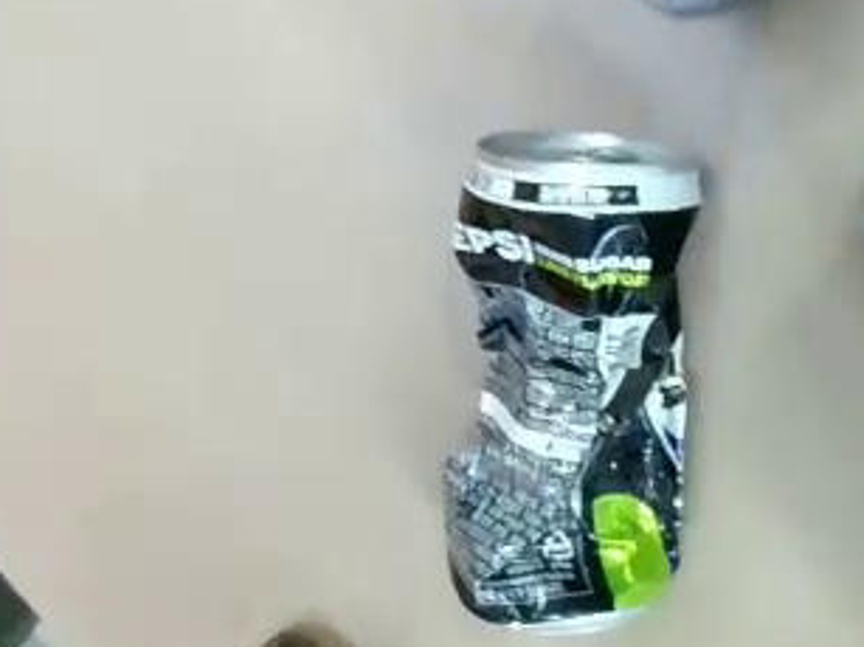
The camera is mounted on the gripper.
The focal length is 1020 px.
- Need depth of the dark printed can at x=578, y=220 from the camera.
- 21.3 cm
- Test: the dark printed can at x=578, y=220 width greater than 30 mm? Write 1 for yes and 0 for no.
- 1
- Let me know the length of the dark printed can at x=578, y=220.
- 12.6 cm
